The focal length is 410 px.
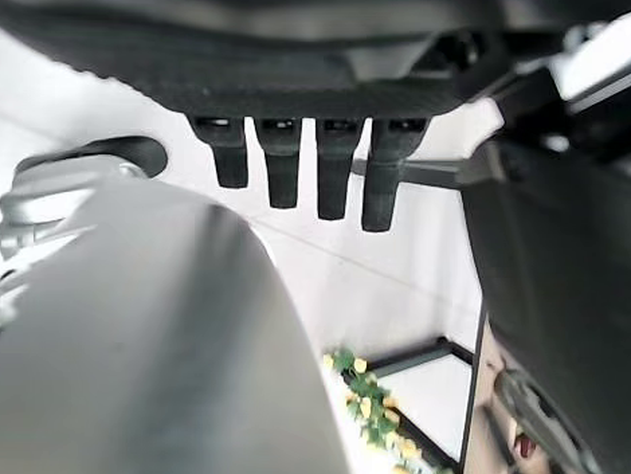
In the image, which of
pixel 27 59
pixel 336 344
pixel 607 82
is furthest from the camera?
pixel 336 344

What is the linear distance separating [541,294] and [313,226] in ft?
2.191

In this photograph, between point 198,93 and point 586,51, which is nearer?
point 586,51

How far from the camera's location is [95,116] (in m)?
0.525

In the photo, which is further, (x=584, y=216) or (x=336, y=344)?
(x=336, y=344)

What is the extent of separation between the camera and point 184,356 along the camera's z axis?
0.301 feet

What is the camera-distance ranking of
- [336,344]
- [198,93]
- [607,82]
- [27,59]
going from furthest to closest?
1. [336,344]
2. [27,59]
3. [198,93]
4. [607,82]

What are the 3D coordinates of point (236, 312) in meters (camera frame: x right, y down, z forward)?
(-0.020, 0.019, 0.100)

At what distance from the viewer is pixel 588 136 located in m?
0.053

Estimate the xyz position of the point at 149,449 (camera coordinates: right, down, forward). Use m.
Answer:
(-0.028, 0.035, 0.066)

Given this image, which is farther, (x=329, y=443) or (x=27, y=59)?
(x=27, y=59)

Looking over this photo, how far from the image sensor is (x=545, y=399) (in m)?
0.076

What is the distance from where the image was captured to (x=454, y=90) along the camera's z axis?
65 millimetres

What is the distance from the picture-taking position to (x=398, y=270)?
823 millimetres

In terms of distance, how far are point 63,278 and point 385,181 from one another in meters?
0.117

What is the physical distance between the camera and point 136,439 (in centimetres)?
6.8

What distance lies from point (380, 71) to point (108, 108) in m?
0.564

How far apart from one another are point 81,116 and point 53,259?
460 mm

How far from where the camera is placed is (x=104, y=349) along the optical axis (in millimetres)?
86

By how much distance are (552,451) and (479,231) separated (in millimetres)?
49

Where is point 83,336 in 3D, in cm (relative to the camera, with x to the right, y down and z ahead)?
(-5.0, 2.2, 8.7)

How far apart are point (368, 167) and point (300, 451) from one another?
0.343 feet

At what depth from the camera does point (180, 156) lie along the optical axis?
0.581 metres
